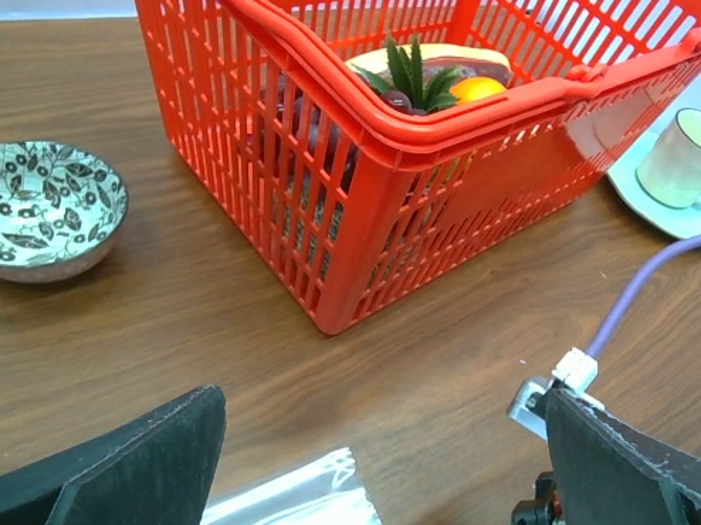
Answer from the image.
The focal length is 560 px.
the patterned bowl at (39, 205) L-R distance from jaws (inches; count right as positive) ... -10.9
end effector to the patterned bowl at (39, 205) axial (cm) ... 25.9
